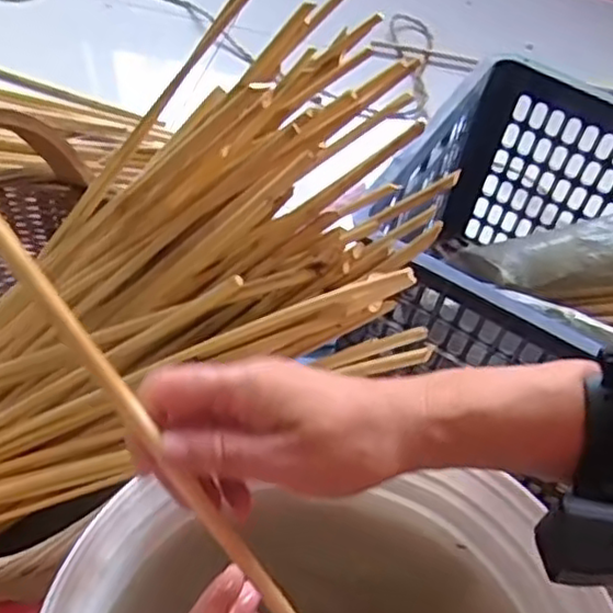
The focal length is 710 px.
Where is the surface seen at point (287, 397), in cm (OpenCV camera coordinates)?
(-0.8, 3.9, 29.8)

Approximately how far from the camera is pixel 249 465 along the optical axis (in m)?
0.296

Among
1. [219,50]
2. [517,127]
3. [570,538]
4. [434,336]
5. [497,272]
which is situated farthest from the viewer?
[219,50]

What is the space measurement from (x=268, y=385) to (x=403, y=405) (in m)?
0.058

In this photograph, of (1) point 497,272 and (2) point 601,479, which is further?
(1) point 497,272

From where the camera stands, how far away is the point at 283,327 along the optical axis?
469mm

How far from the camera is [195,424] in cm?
30.5

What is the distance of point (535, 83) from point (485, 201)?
7.07 inches

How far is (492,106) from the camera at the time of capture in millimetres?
851

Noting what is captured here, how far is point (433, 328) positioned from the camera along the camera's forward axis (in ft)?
2.220

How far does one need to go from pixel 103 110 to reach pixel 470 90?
622 millimetres

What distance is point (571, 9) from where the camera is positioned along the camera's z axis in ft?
4.926

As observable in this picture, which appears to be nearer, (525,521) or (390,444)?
(390,444)

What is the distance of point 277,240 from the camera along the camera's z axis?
19.69 inches

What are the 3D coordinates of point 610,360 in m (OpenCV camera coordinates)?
(0.125, 0.023, 0.301)

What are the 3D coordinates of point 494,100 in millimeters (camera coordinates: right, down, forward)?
(214, -235, 844)

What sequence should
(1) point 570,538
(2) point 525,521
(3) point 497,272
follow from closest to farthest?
(1) point 570,538 < (2) point 525,521 < (3) point 497,272

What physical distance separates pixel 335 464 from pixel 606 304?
0.565m

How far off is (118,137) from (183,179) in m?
0.625

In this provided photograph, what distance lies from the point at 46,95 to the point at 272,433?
1.022 metres

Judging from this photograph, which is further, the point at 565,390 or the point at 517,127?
the point at 517,127

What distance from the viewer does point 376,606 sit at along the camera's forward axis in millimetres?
481

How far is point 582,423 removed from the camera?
0.983ft
